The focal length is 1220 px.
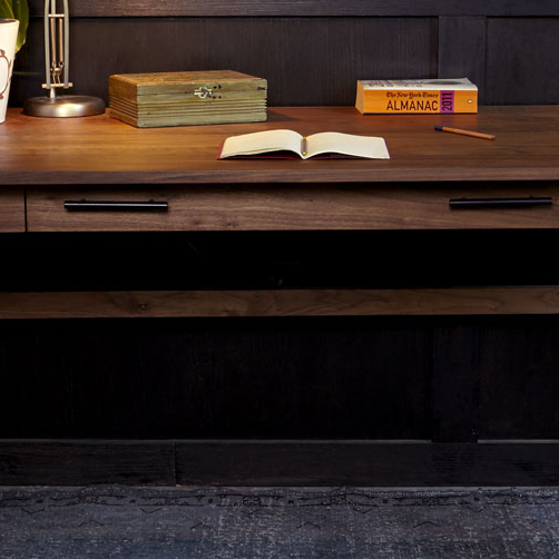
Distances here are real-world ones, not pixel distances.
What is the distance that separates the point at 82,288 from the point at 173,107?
23.7 inches

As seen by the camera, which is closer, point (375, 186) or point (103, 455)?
point (375, 186)

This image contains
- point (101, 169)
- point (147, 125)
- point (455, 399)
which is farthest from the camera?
point (455, 399)

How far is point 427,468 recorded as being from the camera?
2830mm

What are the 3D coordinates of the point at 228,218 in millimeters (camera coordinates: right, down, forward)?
(-86, -103, 2060)

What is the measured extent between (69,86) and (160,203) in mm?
602

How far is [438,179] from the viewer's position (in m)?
2.00

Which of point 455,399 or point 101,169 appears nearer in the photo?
point 101,169

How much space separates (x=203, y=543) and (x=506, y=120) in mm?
1067

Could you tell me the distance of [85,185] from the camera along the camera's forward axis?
202 cm

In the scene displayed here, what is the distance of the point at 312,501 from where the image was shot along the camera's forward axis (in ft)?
9.03

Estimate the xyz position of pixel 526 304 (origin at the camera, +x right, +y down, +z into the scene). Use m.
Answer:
(0.53, 0.05, 2.61)

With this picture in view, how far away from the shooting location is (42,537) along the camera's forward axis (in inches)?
102

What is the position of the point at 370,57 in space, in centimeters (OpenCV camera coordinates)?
(20, -49, 265)

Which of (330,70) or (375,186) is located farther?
(330,70)

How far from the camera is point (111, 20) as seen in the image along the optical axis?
2627 mm

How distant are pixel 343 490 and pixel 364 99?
0.91m

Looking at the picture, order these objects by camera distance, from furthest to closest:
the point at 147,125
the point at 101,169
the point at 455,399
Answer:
the point at 455,399 > the point at 147,125 > the point at 101,169

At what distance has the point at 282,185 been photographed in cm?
205

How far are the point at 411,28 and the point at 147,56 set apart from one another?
0.58 meters

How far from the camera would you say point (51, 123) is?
7.88 feet

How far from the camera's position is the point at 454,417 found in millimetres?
2825

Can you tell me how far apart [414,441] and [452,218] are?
0.91 m
